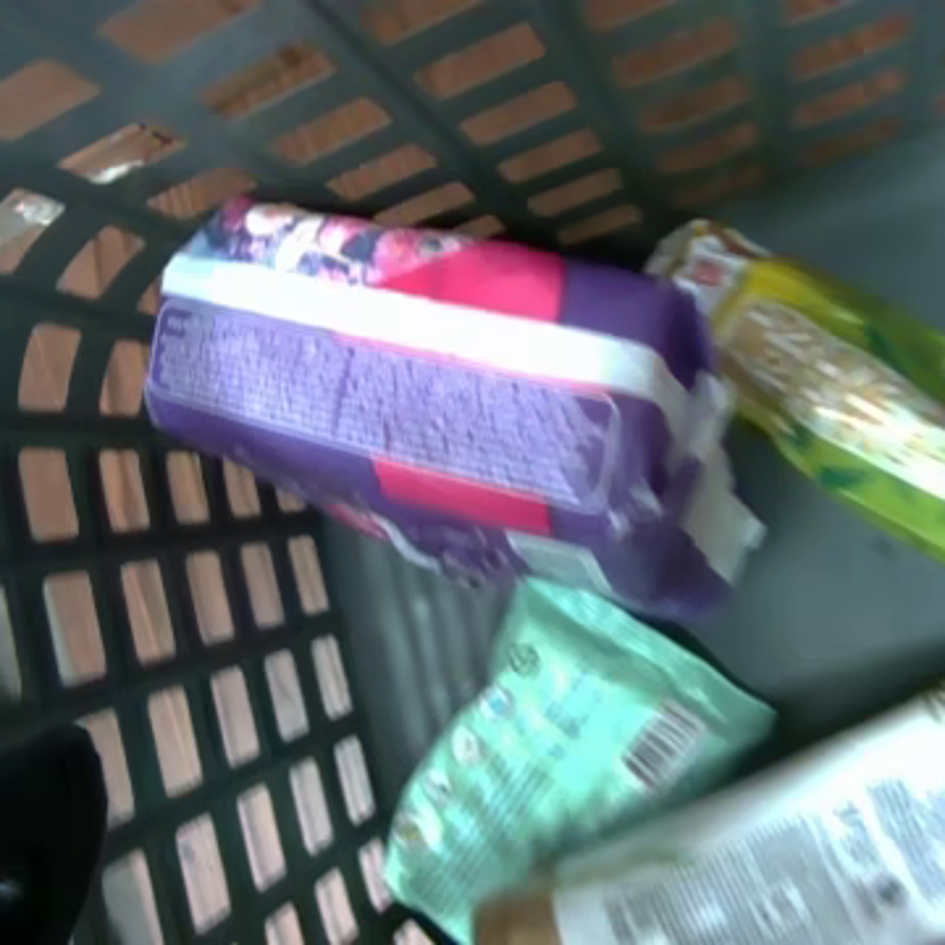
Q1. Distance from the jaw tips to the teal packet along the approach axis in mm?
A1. around 127 mm

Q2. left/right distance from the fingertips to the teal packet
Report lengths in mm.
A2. right 24 mm

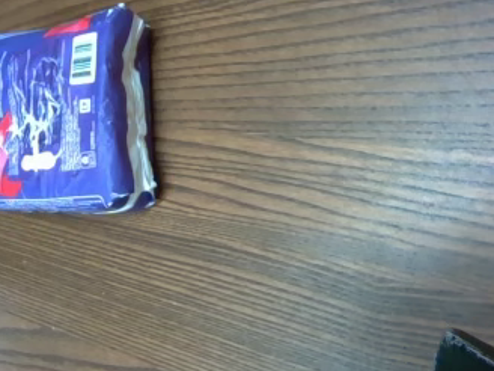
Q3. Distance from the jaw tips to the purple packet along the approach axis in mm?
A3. around 222 mm

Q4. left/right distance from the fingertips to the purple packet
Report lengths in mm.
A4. left 82 mm

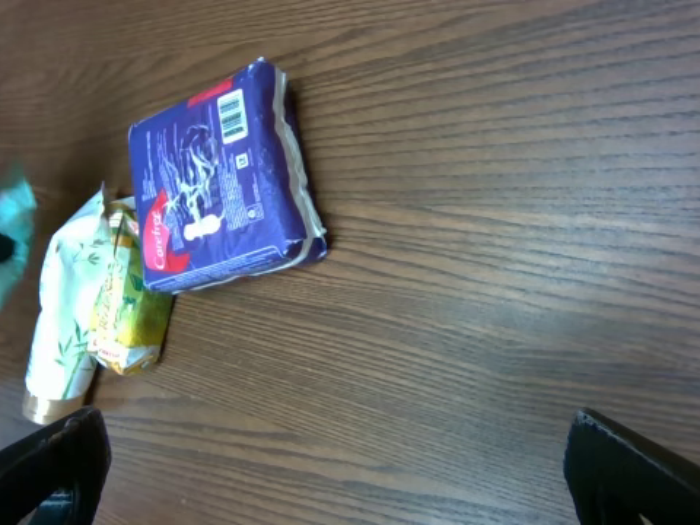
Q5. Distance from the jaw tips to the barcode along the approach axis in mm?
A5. around 234 mm

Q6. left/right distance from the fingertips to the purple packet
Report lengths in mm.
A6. left 68 mm

